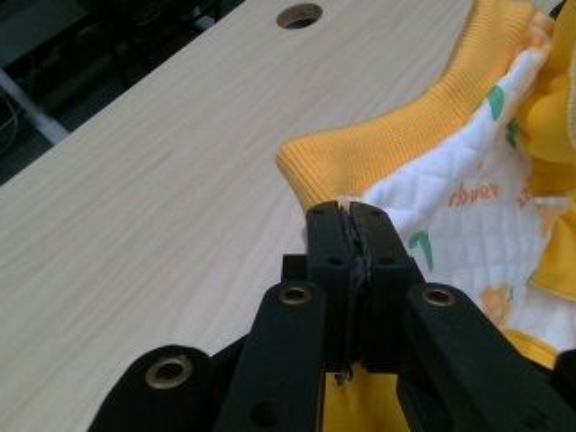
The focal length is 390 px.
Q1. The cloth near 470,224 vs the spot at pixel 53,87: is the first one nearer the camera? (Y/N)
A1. Y.

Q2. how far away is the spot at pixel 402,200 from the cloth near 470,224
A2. 3.8 cm.

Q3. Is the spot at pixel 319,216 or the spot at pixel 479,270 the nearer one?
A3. The spot at pixel 319,216.

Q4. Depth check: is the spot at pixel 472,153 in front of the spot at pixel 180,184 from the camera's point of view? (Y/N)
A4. Y.

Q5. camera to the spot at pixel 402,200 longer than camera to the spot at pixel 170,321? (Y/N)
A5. N.

